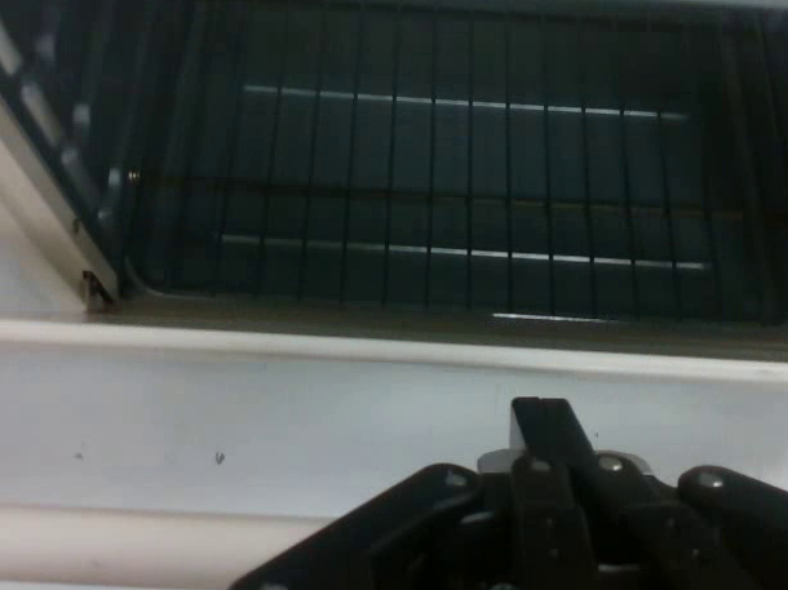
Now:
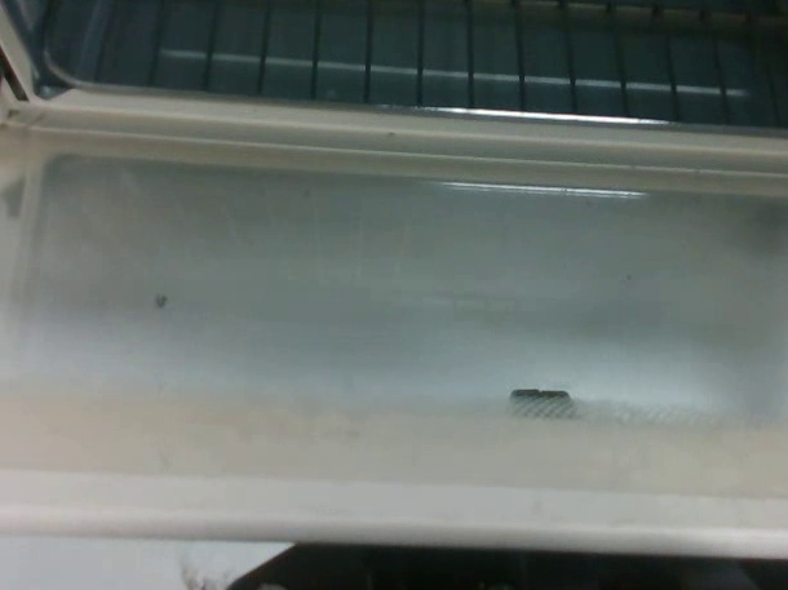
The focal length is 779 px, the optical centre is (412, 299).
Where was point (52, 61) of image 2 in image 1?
[132, 269]
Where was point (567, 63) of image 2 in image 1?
[548, 259]
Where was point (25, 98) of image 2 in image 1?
[111, 301]
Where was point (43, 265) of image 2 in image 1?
[117, 419]
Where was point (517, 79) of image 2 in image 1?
[505, 271]
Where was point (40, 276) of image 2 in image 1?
[114, 429]
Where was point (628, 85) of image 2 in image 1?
[597, 280]
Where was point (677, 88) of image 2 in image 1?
[638, 284]
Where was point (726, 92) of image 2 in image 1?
[679, 288]
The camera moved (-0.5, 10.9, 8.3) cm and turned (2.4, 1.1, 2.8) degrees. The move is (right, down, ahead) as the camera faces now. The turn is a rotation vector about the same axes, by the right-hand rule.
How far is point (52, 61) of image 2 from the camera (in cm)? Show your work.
Match in image 1: (132, 269)
Lens distortion: small
With the camera's turn undone = (132, 269) rotated by (-2.4, -1.1, -2.8) degrees = (115, 316)
Shift in y = 316 - 61 = 255 px
Pixels from centre = 316 - 299 = 17 px
Depth = (focal length · move down - pixels from centre · move ahead) / shift = (779 · 10.9 - 17 · 8.3) / 255 = (8491.1 - 141.1) / 255 = 8350 / 255 = 32.7 cm
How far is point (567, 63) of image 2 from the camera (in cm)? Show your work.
Match in image 1: (548, 259)
Lens distortion: small
With the camera's turn undone = (548, 259) rotated by (-2.4, -1.1, -2.8) degrees = (531, 286)
Shift in y = 286 - 63 = 223 px
Pixels from centre = 286 - 299 = -13 px
Depth = (focal length · move down - pixels from centre · move ahead) / shift = (779 · 10.9 - (-13) · 8.3) / 223 = (8491.1 - (-107.9)) / 223 = 8599 / 223 = 38.6 cm
